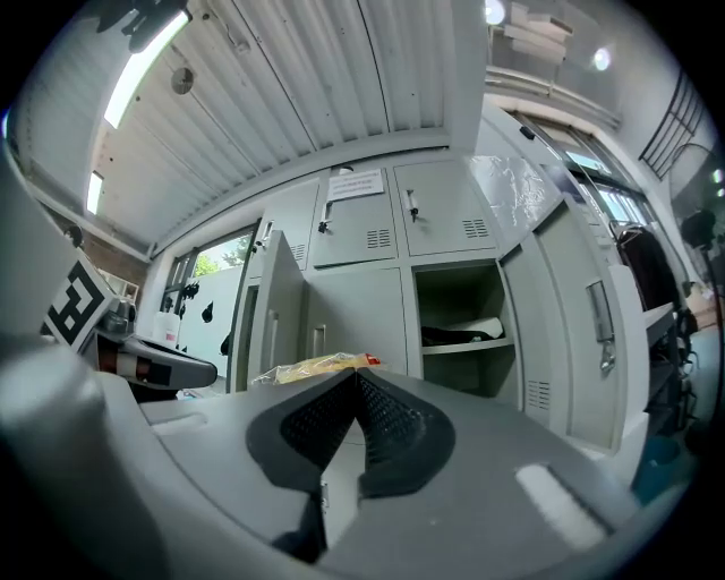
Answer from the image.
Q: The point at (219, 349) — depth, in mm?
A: ~1448 millimetres
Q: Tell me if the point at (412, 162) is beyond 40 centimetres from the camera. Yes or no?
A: yes
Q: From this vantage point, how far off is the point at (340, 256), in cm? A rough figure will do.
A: ~50 centimetres
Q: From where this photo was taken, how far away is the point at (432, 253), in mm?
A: ~440 millimetres
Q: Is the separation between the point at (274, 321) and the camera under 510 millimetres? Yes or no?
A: yes
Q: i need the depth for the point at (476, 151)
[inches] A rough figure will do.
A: ~43 inches
